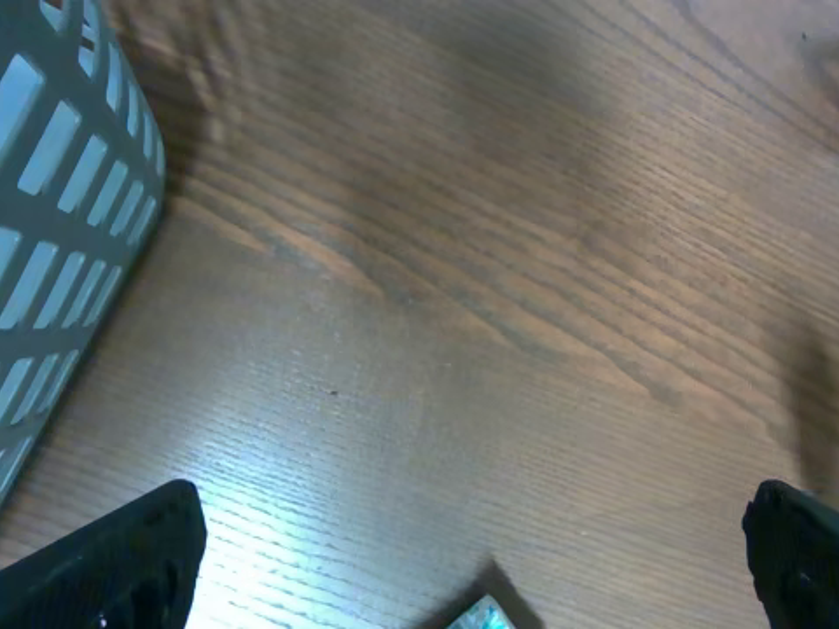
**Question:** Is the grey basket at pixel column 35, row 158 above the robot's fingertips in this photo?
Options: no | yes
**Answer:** yes

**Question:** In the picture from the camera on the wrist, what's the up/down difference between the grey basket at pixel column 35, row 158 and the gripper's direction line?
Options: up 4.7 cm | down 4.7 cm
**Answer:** up 4.7 cm

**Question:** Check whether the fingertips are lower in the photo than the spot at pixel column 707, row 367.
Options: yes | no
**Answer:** yes

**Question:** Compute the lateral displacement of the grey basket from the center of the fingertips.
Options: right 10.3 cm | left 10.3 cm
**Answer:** left 10.3 cm

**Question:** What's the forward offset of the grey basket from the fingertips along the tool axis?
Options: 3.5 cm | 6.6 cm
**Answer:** 6.6 cm

